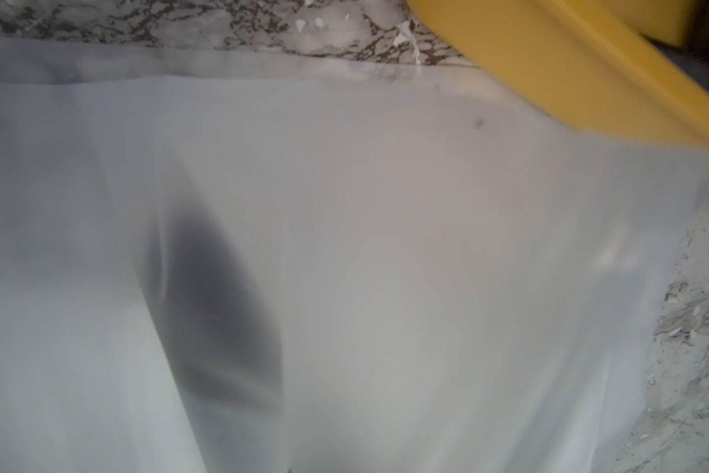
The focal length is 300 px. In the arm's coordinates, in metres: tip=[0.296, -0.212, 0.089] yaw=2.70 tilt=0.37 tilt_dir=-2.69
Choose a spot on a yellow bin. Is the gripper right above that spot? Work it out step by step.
Yellow bin: pixel (558, 44)
Where the gripper would land: (285, 325)
Offset right in the image ≈ 0.111 m
Offset up in the image ≈ 0.125 m
Image right, in the arm's axes = (cos(yaw), sin(yaw)) = (cos(2.70), sin(2.70)) = (-0.904, 0.427)
Image up, in the arm's axes = (-sin(yaw), cos(yaw)) = (-0.427, -0.904)
Move = offset right × image right + offset up × image up = 0.111 × (-0.904, 0.427) + 0.125 × (-0.427, -0.904) = (-0.154, -0.066) m
Target = tip + move = (0.296, -0.212) + (-0.154, -0.066) = (0.142, -0.278) m
Distance to move = √((-0.154)² + (-0.066)²) = 0.168 m
Lined up (within 0.02 m)? 0.168 ≥ 0.02, so no
